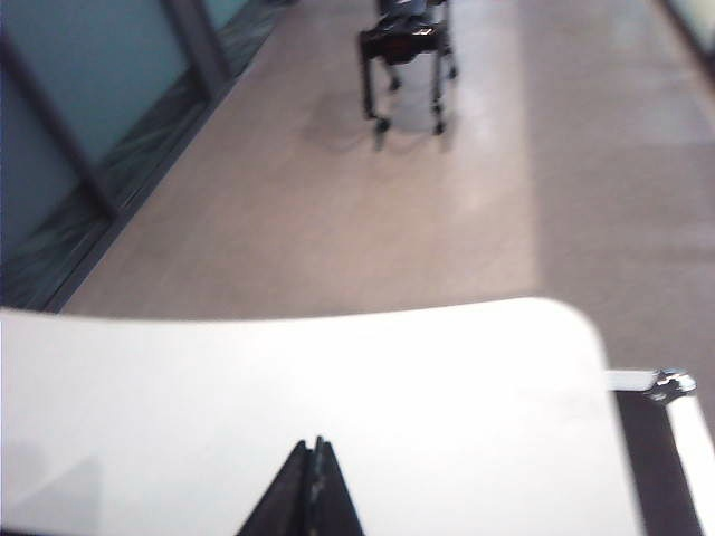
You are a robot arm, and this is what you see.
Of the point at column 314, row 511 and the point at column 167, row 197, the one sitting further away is the point at column 167, row 197.
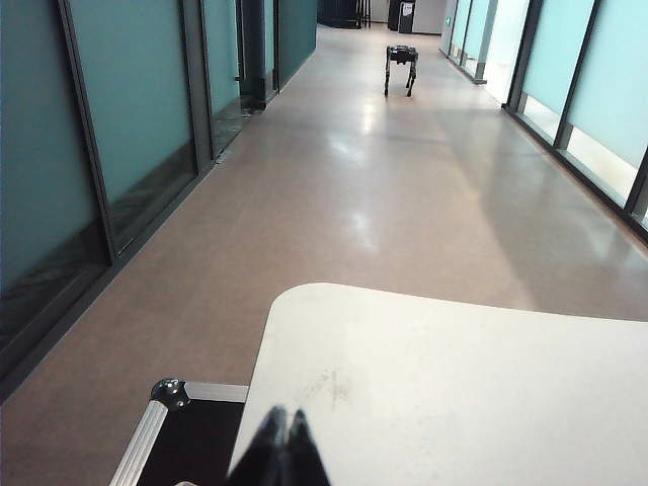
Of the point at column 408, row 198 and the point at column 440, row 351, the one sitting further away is the point at column 408, row 198.
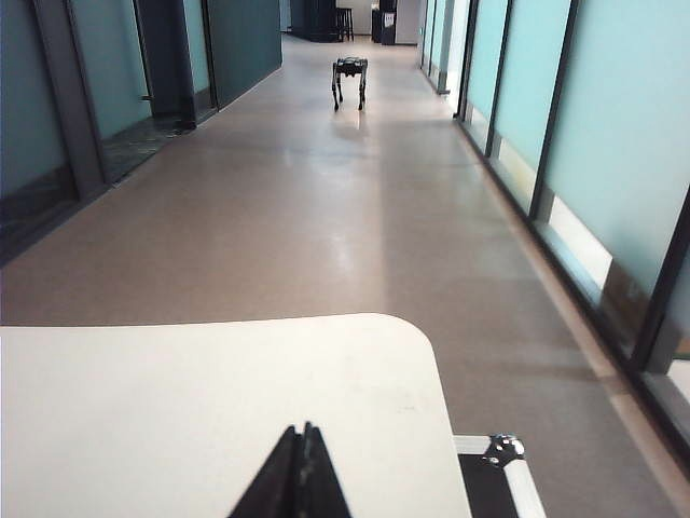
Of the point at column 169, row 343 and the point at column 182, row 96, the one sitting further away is the point at column 182, row 96.
